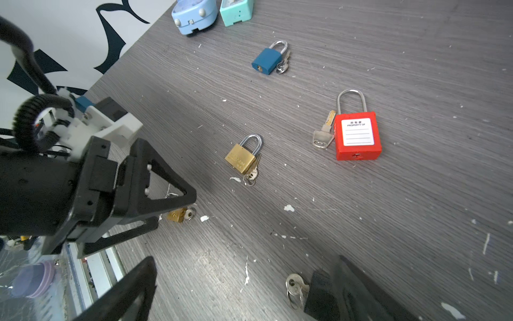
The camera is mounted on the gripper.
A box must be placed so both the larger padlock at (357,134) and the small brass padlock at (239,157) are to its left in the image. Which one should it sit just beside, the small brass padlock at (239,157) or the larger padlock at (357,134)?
The larger padlock.

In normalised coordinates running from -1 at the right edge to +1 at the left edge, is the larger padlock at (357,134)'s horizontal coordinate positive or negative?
Negative.

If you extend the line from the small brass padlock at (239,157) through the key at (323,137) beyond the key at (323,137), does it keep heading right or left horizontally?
Right.

